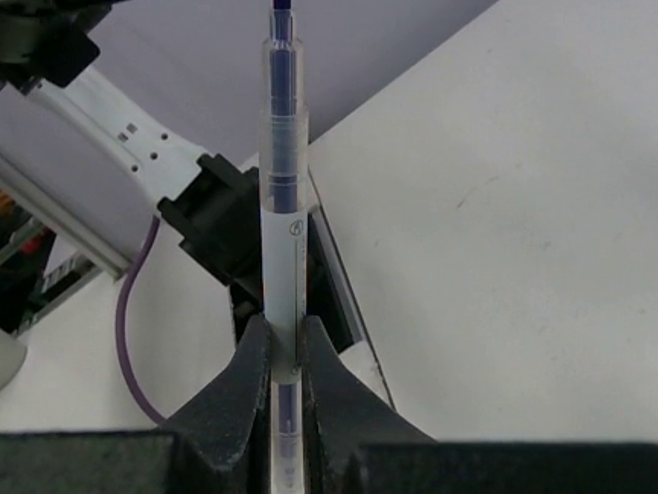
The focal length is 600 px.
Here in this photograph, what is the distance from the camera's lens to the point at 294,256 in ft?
0.423

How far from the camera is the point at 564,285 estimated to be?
0.398 metres

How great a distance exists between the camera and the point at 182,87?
2.335 ft

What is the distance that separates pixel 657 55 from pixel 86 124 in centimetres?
45.2

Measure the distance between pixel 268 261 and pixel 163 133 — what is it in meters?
0.367

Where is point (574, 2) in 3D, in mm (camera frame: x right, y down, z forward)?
(239, -238, 592)

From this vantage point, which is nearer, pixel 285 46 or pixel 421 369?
pixel 285 46

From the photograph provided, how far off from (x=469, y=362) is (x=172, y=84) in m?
0.494

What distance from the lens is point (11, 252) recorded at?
1.415 meters

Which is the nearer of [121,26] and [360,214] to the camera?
[360,214]

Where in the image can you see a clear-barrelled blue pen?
(284, 177)

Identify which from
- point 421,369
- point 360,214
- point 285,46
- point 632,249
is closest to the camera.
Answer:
point 285,46

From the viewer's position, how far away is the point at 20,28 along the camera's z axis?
0.217 metres

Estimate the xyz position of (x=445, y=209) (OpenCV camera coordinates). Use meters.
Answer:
(0.098, -0.032, 0.513)

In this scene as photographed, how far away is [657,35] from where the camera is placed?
49.5cm

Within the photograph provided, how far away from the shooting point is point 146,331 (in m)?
0.677

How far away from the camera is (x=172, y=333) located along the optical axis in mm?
639

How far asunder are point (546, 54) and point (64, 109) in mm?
430
